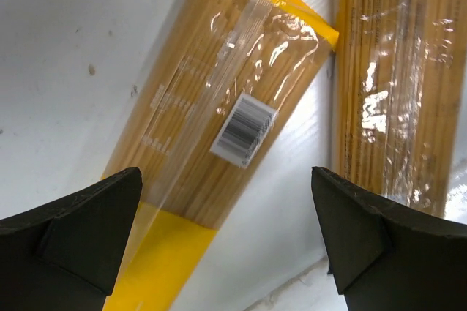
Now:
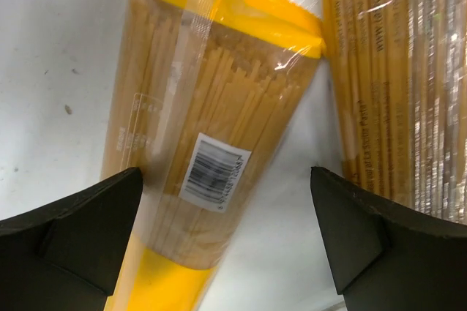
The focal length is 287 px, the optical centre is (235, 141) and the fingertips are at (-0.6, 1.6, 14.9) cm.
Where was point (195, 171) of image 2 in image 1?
[230, 126]
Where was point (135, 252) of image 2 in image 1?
[146, 216]
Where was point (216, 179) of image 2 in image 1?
[247, 134]
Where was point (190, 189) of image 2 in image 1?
[222, 143]
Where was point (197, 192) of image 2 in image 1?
[228, 146]
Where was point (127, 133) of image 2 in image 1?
[164, 92]
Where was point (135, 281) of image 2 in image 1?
[142, 242]
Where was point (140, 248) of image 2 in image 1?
[152, 212]
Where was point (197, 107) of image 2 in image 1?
[245, 69]
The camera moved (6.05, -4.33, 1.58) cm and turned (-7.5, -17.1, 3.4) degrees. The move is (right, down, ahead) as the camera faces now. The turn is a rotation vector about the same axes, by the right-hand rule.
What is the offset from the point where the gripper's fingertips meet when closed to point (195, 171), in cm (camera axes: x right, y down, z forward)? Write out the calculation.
Same point in image 1: (230, 126)
Lens distortion: small
With the camera's turn undone = (230, 126) rotated by (7.5, 17.1, -3.4) degrees = (316, 84)
Disparity in x = 316 − 195 = 121 px
Pixels from centre = 316 − 235 = 81 px
Depth = (focal length × move right − pixels from centre × move ahead) ÷ disparity = (287 × 6.05 − 81 × 1.58) ÷ 121 = (1736.35 − 127.98) ÷ 121 = 1608.37 ÷ 121 = 13.3 cm
Right of the camera = (x − centre x) × depth ÷ focal length = (195 − 235) × 13.3 ÷ 287 = -1.9 cm
Down from the camera = (y − centre y) × depth ÷ focal length = (171 − 141) × 13.3 ÷ 287 = 1.4 cm
From the fingertips = (right, down, depth) − fingertips = (-1.9, 1.4, 13.3) − (-0.6, 1.6, 14.9) = (-1.3, -0.2, -1.6) cm
Between the fingers? maybe
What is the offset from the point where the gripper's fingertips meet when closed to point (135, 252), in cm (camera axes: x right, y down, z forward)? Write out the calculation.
Same point in image 1: (146, 216)
Lens distortion: small
With the camera's turn undone = (146, 216) rotated by (7.5, 17.1, -3.4) degrees = (239, 177)
Disparity in x = 239 − 135 = 104 px
Pixels from centre = 239 − 235 = 4 px
Depth = (focal length × move right − pixels from centre × move ahead) ÷ disparity = (287 × 6.05 − 4 × 1.58) ÷ 104 = (1736.35 − 6.32) ÷ 104 = 1730.03 ÷ 104 = 16.6 cm
Right of the camera = (x − centre x) × depth ÷ focal length = (135 − 235) × 16.6 ÷ 287 = -5.8 cm
Down from the camera = (y − centre y) × depth ÷ focal length = (252 − 141) × 16.6 ÷ 287 = 6.4 cm
From the fingertips = (right, down, depth) − fingertips = (-5.8, 6.4, 16.6) − (-0.6, 1.6, 14.9) = (-5.2, 4.8, 1.7) cm
Between the fingers? no
